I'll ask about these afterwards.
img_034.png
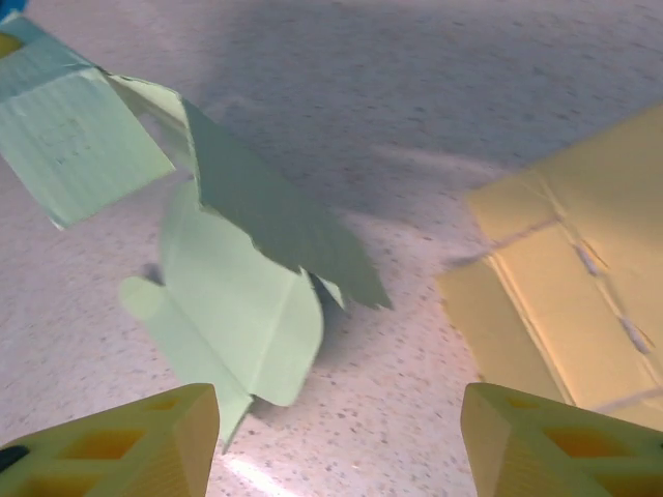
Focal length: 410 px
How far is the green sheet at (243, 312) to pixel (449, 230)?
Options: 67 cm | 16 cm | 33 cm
16 cm
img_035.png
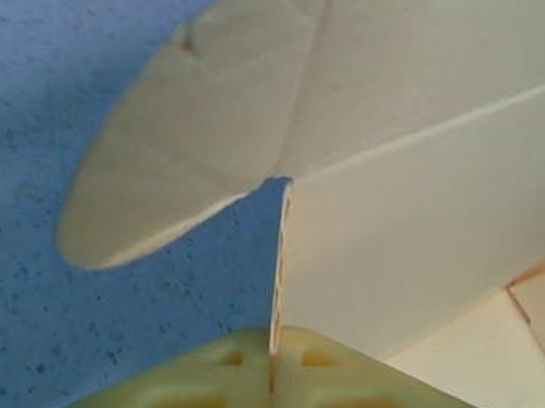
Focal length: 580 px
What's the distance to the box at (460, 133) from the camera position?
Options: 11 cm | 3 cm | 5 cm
11 cm
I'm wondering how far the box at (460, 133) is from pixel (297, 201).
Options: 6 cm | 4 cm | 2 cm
4 cm
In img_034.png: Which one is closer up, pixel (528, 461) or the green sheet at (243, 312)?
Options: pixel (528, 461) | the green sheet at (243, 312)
pixel (528, 461)
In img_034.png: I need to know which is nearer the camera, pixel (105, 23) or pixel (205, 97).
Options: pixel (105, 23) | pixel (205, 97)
pixel (205, 97)
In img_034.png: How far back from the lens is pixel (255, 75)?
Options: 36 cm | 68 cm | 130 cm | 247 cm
36 cm
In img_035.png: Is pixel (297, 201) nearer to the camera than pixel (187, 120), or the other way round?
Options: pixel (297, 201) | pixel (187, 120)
pixel (187, 120)
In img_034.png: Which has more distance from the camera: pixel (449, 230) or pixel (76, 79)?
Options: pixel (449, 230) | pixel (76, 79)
pixel (449, 230)
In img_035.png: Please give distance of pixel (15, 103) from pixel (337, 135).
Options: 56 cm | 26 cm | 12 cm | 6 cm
26 cm
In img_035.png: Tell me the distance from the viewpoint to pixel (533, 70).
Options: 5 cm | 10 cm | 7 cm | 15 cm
10 cm
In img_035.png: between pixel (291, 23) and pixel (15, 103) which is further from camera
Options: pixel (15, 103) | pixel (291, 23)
pixel (15, 103)
